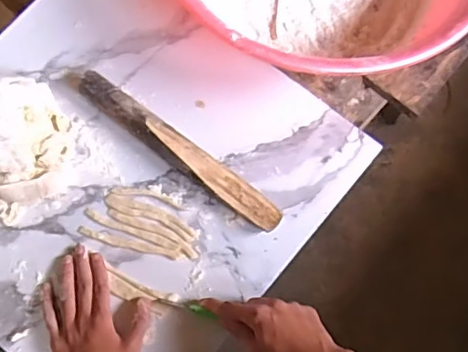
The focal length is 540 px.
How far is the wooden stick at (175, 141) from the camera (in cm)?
67.3
